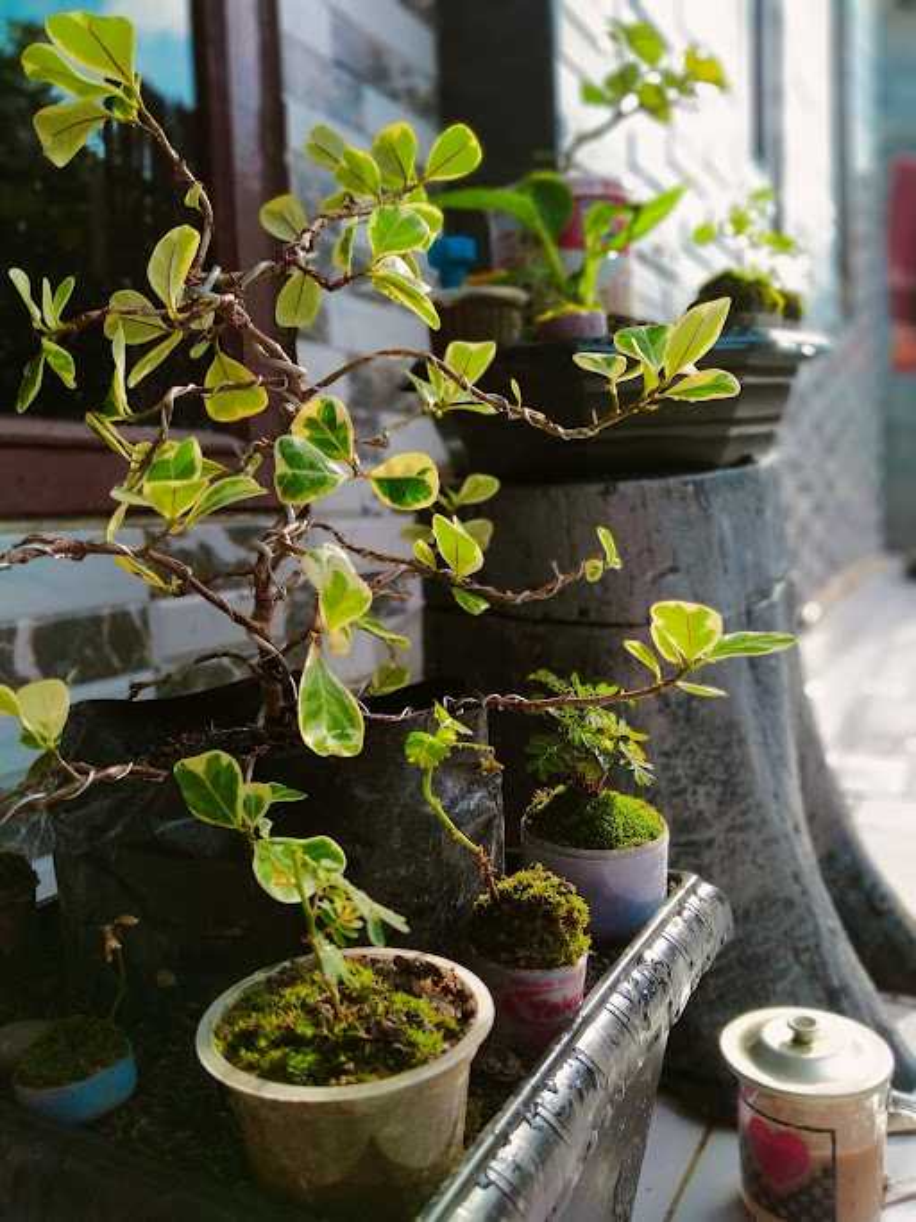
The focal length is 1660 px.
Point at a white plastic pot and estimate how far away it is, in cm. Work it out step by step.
Pixel: (609, 881)
Edges: (523, 845), (661, 902)
Span in the image = √((661 − 523)² + (902 − 845)²) = 149 px
Real span ≈ 5.3 cm
Distance from the camera = focal length × real span / span in the image = 1660 × 5.3 / 149 = 59.0 cm
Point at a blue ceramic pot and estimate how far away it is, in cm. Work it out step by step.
Pixel: (83, 1094)
Edges: (24, 1106), (135, 1081)
Span in the image = √((135 − 24)² + (1106 − 1081)²) = 114 px
Real span ≈ 3.4 cm
Distance from the camera = focal length × real span / span in the image = 1660 × 3.4 / 114 = 49.5 cm
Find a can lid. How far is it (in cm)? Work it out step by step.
Pixel: (805, 1052)
Edges: (720, 1038), (893, 1065)
Span in the image = √((893 − 720)² + (1065 − 1038)²) = 175 px
Real span ≈ 6.5 cm
Distance from the camera = focal length × real span / span in the image = 1660 × 6.5 / 175 = 61.7 cm
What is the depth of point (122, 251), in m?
0.707
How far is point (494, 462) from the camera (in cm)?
72.0
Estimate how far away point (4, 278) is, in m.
0.649
